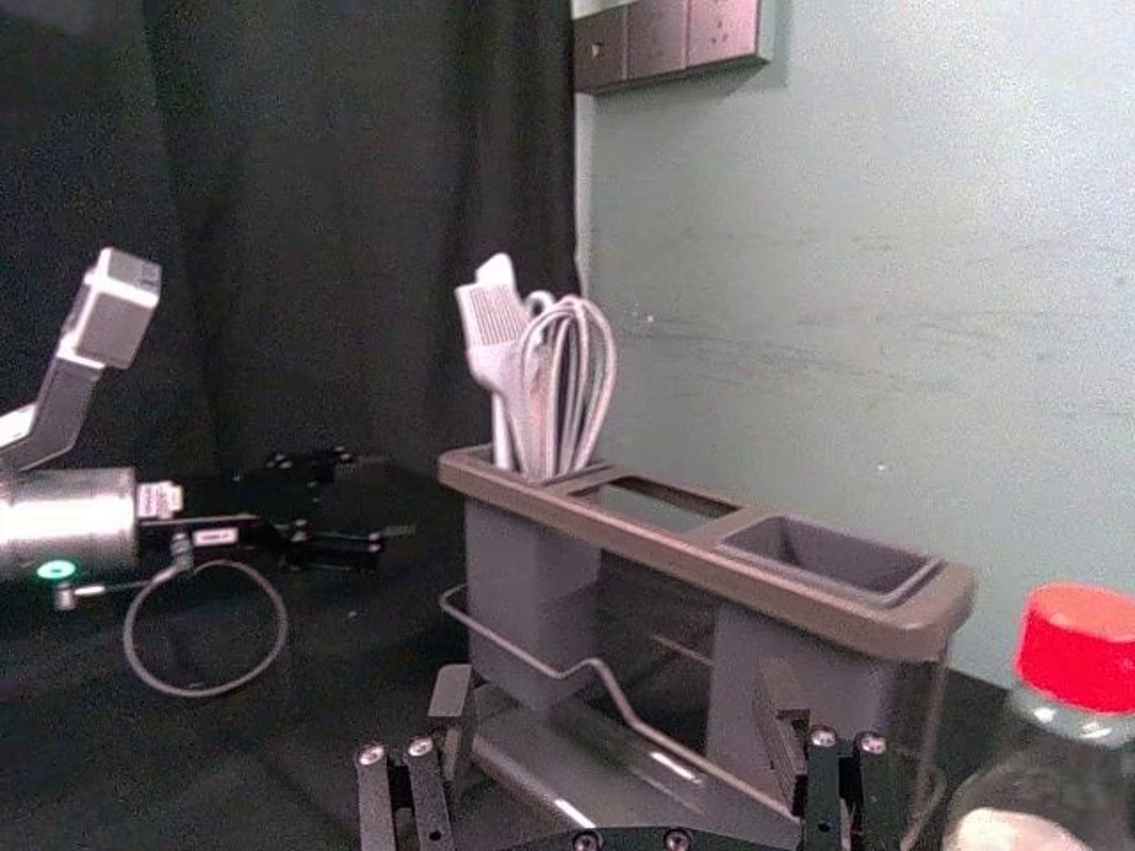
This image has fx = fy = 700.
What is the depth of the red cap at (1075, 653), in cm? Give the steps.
Actual size ≈ 3.3 cm
Endpoints: (1075, 585), (1075, 706)
Size in the image = 706 - 585 = 121 px
Depth = focal length * actual size / size in the image = 700 * 3.3 / 121 = 19.1 cm
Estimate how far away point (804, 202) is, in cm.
77.2
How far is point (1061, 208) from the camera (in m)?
0.617
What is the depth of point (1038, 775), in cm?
19.3
